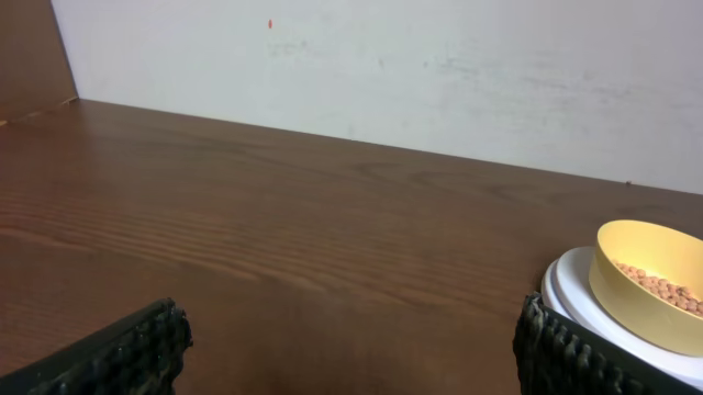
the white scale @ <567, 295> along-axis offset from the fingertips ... 16.4 centimeters.
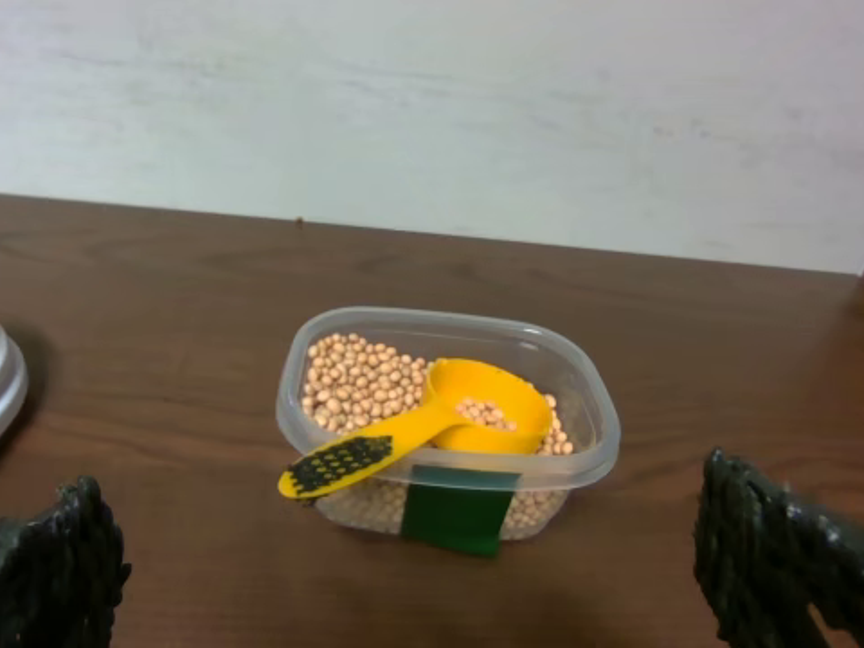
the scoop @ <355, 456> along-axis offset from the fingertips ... 11.0 centimeters.
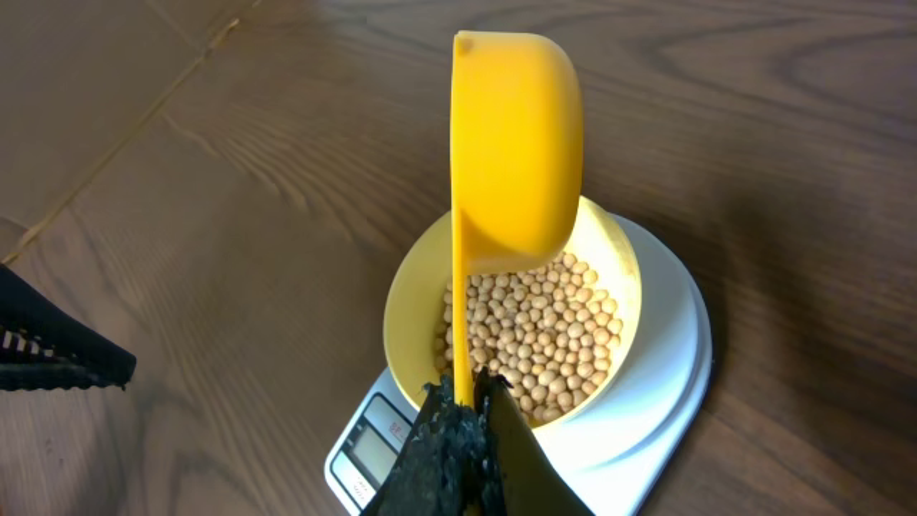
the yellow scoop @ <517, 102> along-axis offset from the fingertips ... 3.6 centimeters.
